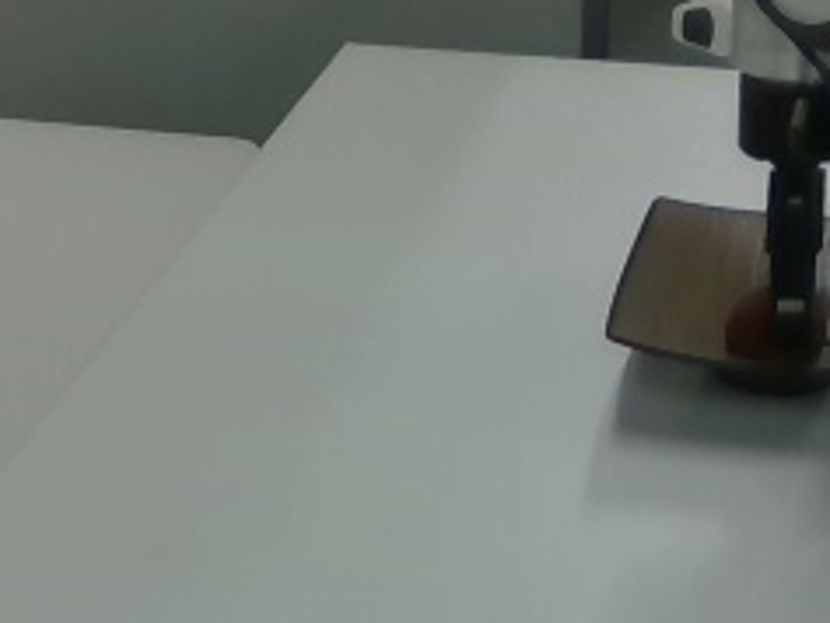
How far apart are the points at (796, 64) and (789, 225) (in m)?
0.095
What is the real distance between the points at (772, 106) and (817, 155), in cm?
4.2
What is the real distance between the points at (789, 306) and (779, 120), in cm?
11.7
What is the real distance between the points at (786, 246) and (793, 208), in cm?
2.4
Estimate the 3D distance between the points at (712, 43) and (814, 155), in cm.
9.5
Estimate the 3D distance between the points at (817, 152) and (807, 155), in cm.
0.6
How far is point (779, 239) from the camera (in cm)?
130.4
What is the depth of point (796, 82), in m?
1.288
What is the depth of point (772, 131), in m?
1.306
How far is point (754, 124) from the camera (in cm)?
131.3
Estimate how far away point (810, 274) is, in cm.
130.9
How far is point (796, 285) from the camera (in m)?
1.314
